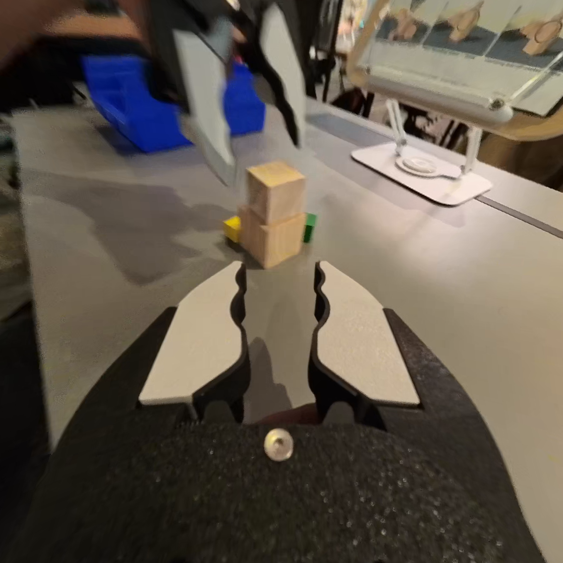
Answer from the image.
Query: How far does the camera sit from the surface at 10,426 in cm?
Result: 25.0 cm
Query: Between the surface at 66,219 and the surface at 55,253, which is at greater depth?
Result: the surface at 66,219
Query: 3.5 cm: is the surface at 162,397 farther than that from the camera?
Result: yes
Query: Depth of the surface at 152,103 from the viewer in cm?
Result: 37.3 cm
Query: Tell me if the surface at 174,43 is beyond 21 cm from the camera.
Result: no
